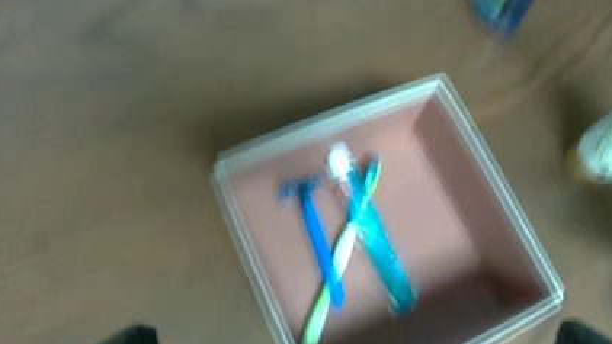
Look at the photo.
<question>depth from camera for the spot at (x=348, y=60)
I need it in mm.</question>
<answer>482 millimeters</answer>
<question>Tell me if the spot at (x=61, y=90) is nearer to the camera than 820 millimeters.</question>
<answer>yes</answer>
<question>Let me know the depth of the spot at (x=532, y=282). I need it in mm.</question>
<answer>347 millimeters</answer>
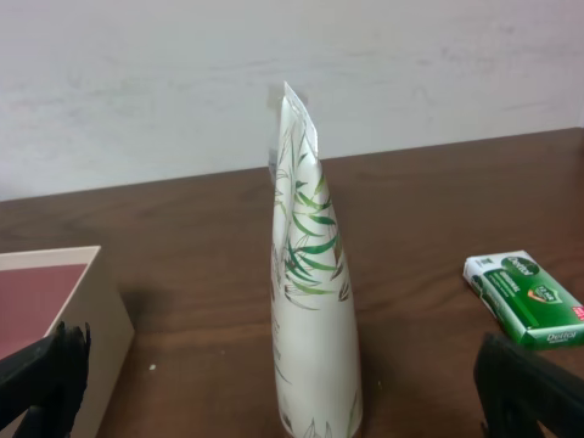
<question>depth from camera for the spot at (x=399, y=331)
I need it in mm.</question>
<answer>314 millimeters</answer>
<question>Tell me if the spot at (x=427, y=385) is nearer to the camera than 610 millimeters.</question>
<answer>yes</answer>
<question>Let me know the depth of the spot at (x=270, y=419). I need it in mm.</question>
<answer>259 millimeters</answer>
